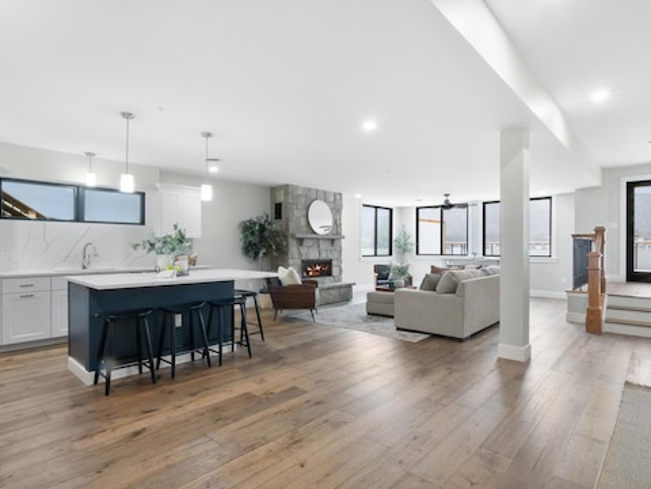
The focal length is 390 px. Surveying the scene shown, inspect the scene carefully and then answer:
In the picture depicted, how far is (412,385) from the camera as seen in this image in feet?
11.4

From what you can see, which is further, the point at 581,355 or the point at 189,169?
the point at 189,169

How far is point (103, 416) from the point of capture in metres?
2.82

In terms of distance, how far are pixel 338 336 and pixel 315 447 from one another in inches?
114

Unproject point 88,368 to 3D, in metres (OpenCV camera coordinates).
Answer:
(-2.14, 1.12, 3.49)

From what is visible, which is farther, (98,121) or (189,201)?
(189,201)

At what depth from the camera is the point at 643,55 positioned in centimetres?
312

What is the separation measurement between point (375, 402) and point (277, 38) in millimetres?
2715

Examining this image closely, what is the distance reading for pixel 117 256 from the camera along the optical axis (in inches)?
229

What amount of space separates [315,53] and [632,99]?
3.46 meters

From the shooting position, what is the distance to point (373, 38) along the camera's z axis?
2.48 meters

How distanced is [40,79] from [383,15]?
107 inches

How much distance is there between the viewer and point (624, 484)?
6.83 ft

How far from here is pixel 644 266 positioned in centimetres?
742

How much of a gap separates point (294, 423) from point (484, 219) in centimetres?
920

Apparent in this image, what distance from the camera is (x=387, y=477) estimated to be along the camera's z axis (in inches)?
82.9

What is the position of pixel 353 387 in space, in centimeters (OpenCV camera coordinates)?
(24, 124, 339)

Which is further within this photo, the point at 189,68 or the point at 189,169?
the point at 189,169

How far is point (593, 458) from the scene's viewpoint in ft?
7.59

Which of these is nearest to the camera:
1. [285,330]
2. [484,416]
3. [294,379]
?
[484,416]

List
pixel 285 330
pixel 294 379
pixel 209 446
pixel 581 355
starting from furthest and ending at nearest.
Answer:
pixel 285 330, pixel 581 355, pixel 294 379, pixel 209 446

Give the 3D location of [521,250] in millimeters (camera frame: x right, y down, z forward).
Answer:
(2038, 64, 4119)

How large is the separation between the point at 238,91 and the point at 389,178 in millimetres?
4548
